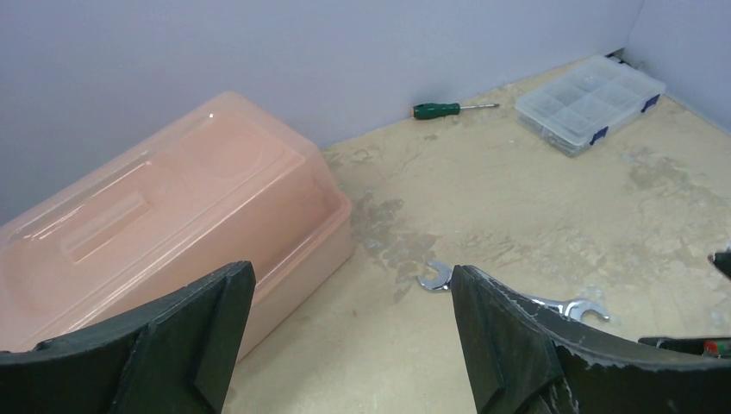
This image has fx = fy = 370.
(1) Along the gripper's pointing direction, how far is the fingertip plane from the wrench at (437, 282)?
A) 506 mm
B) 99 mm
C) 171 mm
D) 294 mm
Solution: C
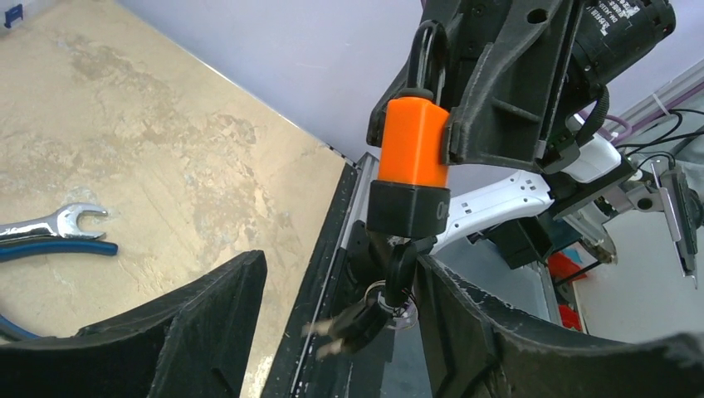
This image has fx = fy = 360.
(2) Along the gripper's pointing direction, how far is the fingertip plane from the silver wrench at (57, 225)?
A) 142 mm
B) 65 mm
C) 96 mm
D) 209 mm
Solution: A
